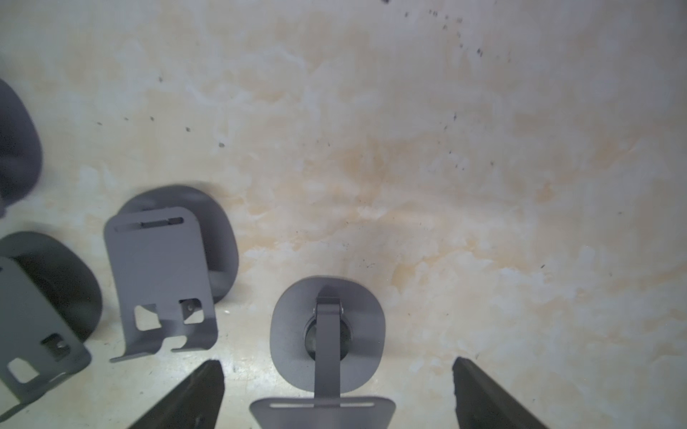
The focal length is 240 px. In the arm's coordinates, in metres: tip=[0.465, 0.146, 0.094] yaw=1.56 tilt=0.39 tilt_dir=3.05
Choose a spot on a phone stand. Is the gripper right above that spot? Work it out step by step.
Phone stand: at (326, 326)
Going straight down, the gripper lands at: (337, 299)
Offset right in the image ≈ -0.007 m
Offset up in the image ≈ -0.012 m
Image right, in the arm's axes = (cos(yaw), sin(yaw)) = (cos(1.56), sin(1.56)) = (0.011, 1.000)
Image up, in the arm's axes = (-sin(yaw), cos(yaw)) = (-1.000, 0.011)
Move = offset right · image right + offset up · image up = -0.007 · (0.011, 1.000) + (-0.012) · (-1.000, 0.011) = (0.012, -0.007) m
Target = tip + move = (0.465, 0.146) + (0.012, -0.007) = (0.477, 0.139) m
Length of the move = √(0.012² + (-0.007)²) = 0.014 m
Lined up (within 0.02 m)? 0.014 < 0.02, so yes
